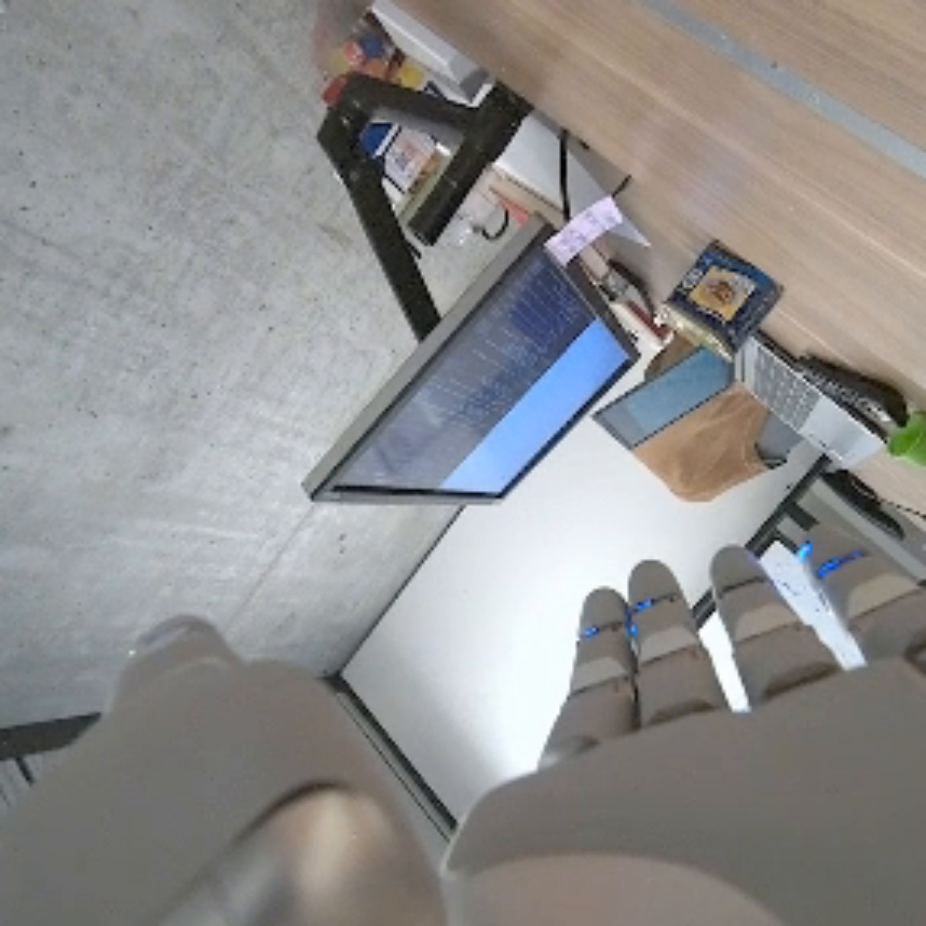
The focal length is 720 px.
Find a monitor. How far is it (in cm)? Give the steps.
Position in the image: (526, 354)
Endpoints: (399, 499), (588, 281)
Span in the image = sqrt((588 - 399)^2 + (499 - 281)^2) = 289 px
True span: about 36.0 cm
Distance = focal length * true span / span in the image = 720 * 36.0 / 289 = 89.7 cm
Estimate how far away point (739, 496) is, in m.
2.279
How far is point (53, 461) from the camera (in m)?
1.325
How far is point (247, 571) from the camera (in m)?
1.986
